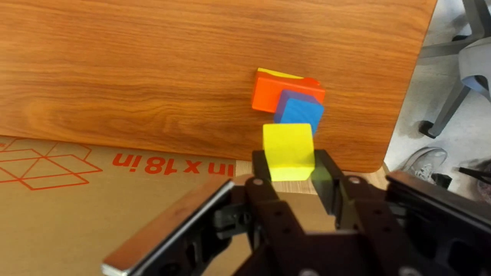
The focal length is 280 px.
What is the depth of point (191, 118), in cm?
35.3
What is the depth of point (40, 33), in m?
0.313
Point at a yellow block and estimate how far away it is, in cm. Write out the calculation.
Position in the image: (287, 137)
Edge pixels: (288, 123), (289, 180)
Size in the image = √((289 - 288)² + (180 - 123)²) = 57 px
Real size ≈ 3.6 cm
Depth = focal length · real size / size in the image = 280 · 3.6 / 57 = 17.7 cm
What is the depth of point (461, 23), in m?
1.004
